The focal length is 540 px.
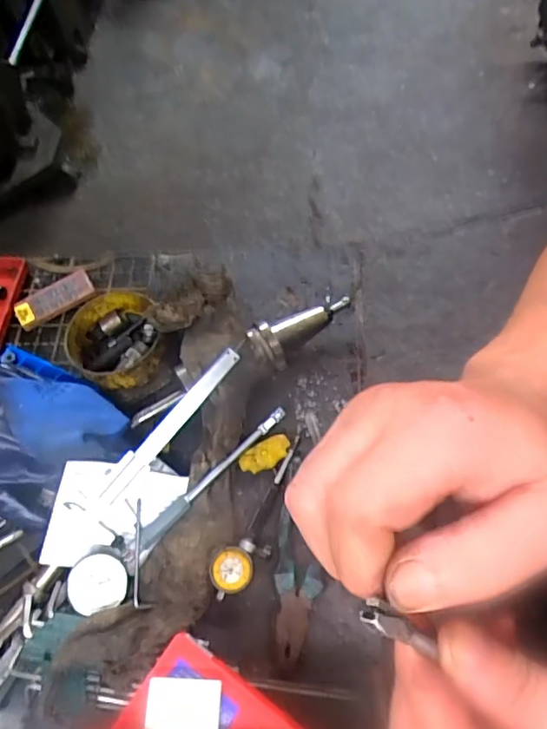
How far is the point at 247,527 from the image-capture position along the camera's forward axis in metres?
0.54

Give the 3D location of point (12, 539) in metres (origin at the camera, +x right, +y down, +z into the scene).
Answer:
(-0.264, 0.177, 0.543)

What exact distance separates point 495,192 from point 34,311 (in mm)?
1379

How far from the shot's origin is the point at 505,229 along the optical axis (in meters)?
1.58

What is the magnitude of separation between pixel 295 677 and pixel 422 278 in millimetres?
1090

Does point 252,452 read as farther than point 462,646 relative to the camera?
Yes

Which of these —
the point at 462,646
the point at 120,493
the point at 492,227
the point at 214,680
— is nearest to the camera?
the point at 462,646

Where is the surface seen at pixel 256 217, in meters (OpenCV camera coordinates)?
(-0.052, -0.455, 1.659)

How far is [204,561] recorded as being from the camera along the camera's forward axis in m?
0.52

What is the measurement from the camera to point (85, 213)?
68.35 inches

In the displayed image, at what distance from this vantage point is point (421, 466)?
0.17 meters

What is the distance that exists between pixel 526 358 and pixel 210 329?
38.7cm

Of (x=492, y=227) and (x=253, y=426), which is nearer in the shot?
(x=253, y=426)

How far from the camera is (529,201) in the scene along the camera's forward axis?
5.098 ft

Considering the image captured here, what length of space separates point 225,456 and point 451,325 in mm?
1269

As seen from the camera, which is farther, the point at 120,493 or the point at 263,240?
the point at 263,240

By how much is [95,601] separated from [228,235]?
1.30 meters

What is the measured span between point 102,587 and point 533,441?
0.45m

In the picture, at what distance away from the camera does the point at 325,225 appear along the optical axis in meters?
1.74

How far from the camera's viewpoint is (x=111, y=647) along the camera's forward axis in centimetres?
45.5

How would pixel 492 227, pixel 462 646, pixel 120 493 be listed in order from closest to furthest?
pixel 462 646 < pixel 120 493 < pixel 492 227

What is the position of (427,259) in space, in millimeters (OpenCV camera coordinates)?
(445, -304, 1550)

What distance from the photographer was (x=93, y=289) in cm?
68.4
